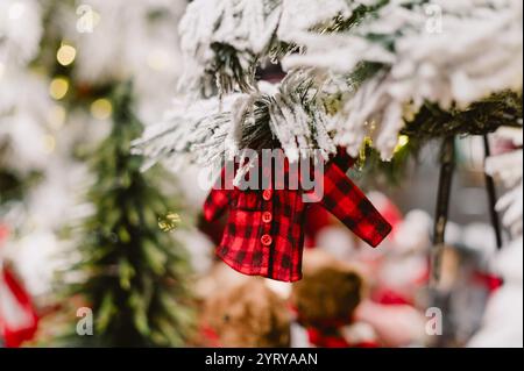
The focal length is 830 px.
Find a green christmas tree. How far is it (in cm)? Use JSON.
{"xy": [131, 248], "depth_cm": 145.6}
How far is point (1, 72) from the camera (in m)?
1.597
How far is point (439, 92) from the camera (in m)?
0.711
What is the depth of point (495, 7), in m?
0.716
